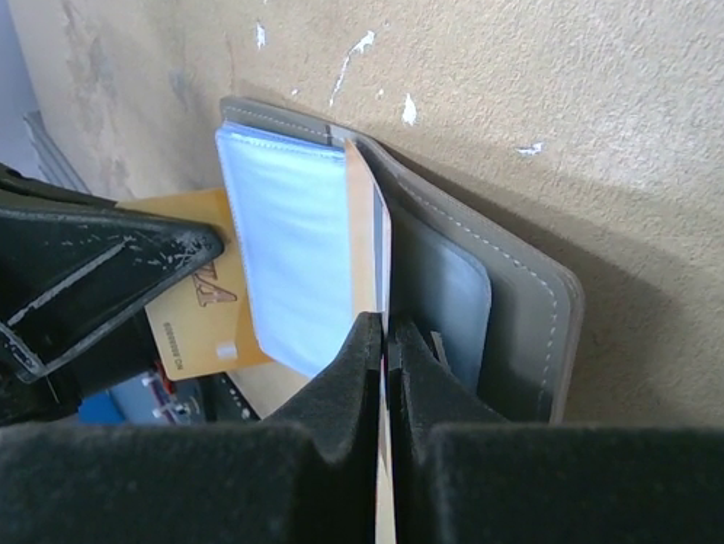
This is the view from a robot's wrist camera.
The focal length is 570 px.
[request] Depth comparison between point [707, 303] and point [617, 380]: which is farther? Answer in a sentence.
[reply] Point [617, 380] is farther.
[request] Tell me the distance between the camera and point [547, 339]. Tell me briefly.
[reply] Looks like 11.3 cm.
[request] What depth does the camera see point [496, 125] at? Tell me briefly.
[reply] Roughly 12.0 cm from the viewpoint.
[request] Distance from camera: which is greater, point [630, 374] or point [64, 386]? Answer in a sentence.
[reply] That's point [64, 386].
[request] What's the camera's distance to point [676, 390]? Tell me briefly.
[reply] Close to 10.8 cm.
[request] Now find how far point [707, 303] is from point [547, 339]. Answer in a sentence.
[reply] That's roughly 3.0 cm.
